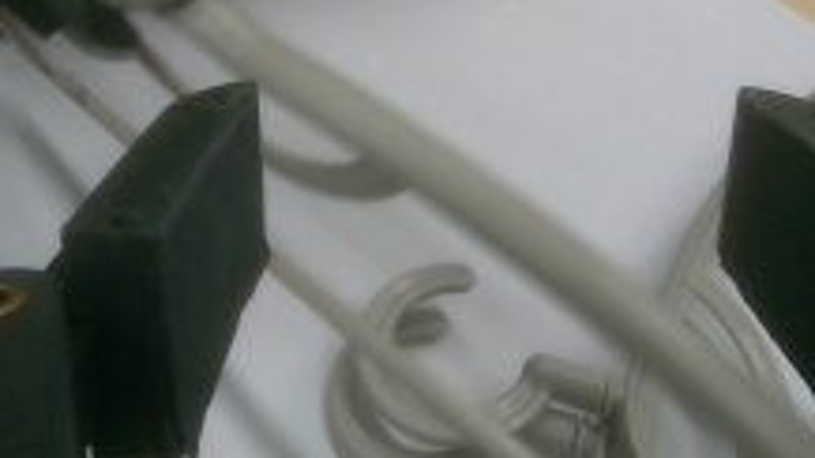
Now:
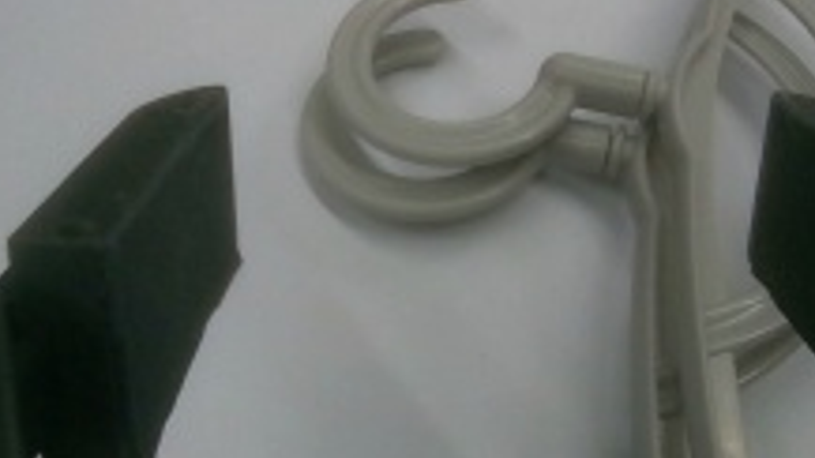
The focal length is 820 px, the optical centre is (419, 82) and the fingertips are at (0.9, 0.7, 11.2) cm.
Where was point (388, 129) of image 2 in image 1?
[403, 408]
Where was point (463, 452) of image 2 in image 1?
out of view
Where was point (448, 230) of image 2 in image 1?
out of view
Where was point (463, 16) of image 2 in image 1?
[467, 306]
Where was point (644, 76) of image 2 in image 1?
[605, 381]
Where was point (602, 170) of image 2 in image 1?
[569, 454]
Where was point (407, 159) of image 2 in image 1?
[416, 437]
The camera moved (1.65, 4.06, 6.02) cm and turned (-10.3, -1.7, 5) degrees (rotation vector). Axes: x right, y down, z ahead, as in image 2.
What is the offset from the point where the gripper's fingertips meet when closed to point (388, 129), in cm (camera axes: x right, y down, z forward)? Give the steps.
Same point in image 1: (403, 408)
Lens distortion: small
Corrected for the turn = (403, 408) rotated by (10.3, 1.7, -5) degrees = (448, 246)
Parallax in y = 246 - 129 = 117 px
Pixels from centre = 246 - 82 = 164 px
Depth = (focal length * move down - pixels from centre * move ahead) / parallax = (820 * 4.06 - 164 * 6.02) / 117 = (3329.2 - 987.28) / 117 = 2341.92 / 117 = 20.0 cm
Right of the camera = (x - centre x) * depth / focal length = (388 - 419) * 20.0 / 820 = -0.8 cm
Down from the camera = (y - centre y) * depth / focal length = (129 - 82) * 20.0 / 820 = 1.1 cm
From the fingertips = (right, down, depth) - fingertips = (-0.8, 1.1, 20.0) - (0.9, 0.7, 11.2) = (-1.7, 0.4, 8.8) cm
Between the fingers? no
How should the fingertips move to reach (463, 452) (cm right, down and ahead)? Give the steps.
Same point in image 1: out of view, so can't triangulate
Depth: about 16.6 cm
Right of the camera = (x - centre x) * depth / focal length = (463 - 419) * 16.6 / 820 = 0.9 cm
Down from the camera = (y - centre y) * depth / focal length = (452 - 82) * 16.6 / 820 = 7.5 cm
From the fingertips = (right, down, depth) - fingertips = (0.9, 7.5, 16.6) - (0.9, 0.7, 11.2) = (0.0, 6.8, 5.4) cm
Between the fingers? no
